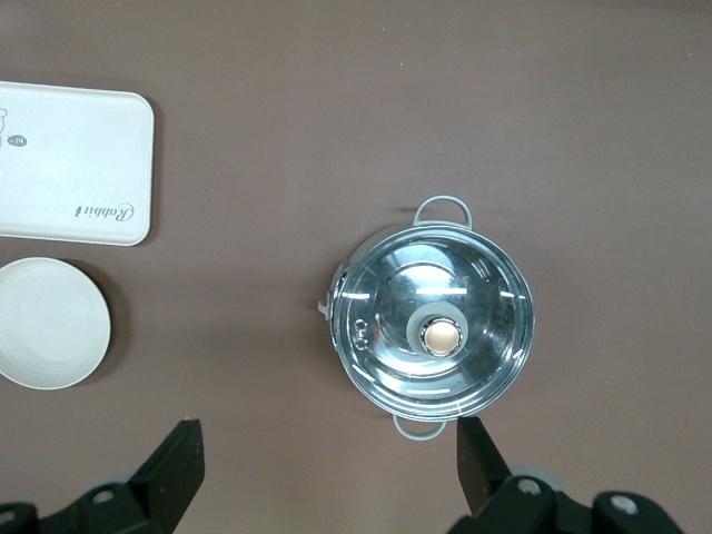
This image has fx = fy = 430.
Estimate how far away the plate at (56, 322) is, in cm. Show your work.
Physical span ~ 19.5 cm
Opposite edges: (55, 259), (55, 388)
Apparent span = 388 - 259 = 129 px
Depth = focal length * physical span / apparent span = 430 * 19.5 / 129 = 65.0 cm
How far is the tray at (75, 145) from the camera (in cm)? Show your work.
Physical span ~ 22.1 cm
Opposite edges: (70, 240), (78, 88)
Apparent span = sqrt((78 - 70)**2 + (240 - 88)**2) = 152 px
Depth = focal length * physical span / apparent span = 430 * 22.1 / 152 = 62.5 cm
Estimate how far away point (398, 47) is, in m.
0.61
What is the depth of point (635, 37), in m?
0.61
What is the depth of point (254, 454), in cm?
67.2
